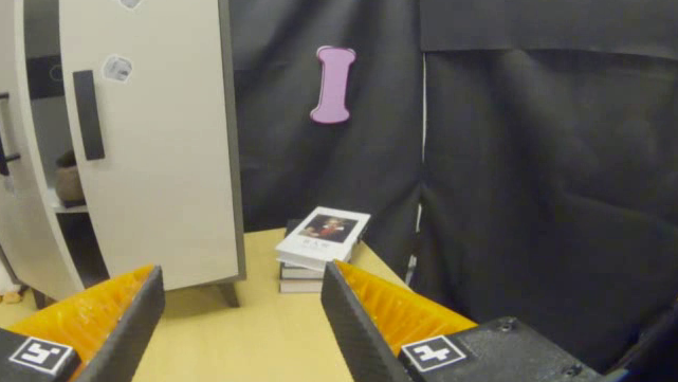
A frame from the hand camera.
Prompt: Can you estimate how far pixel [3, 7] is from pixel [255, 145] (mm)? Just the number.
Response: 925

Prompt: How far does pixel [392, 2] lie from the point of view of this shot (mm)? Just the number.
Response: 1060

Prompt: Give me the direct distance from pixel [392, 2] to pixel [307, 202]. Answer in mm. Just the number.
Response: 909

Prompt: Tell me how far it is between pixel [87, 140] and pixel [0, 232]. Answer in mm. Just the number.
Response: 292

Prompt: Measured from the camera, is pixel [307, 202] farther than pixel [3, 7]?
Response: yes

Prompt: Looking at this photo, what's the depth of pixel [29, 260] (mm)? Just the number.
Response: 375

